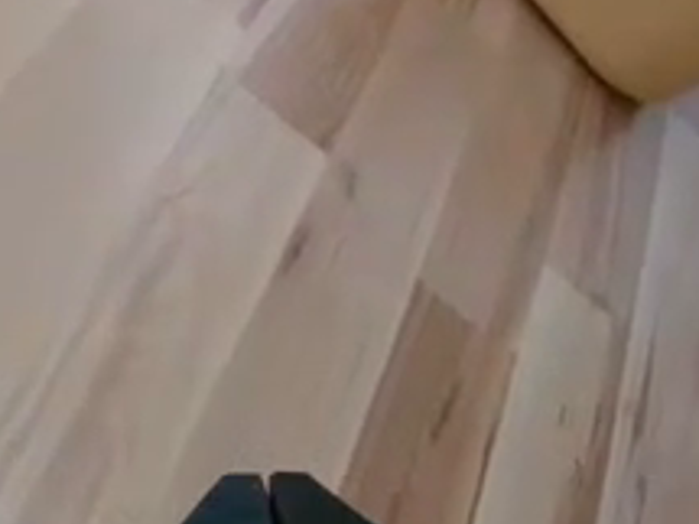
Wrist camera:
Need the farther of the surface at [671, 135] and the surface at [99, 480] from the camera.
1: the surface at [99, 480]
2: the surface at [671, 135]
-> 2
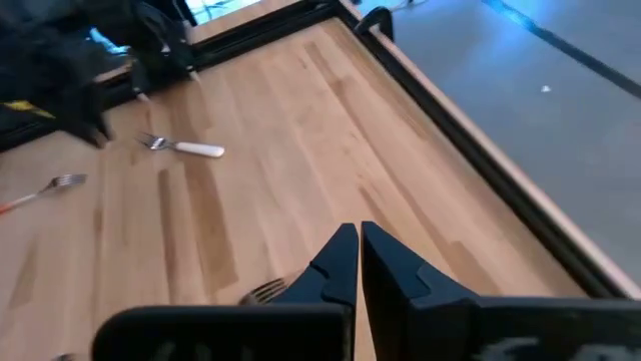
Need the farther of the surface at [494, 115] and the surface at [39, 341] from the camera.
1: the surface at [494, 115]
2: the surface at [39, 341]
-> 1
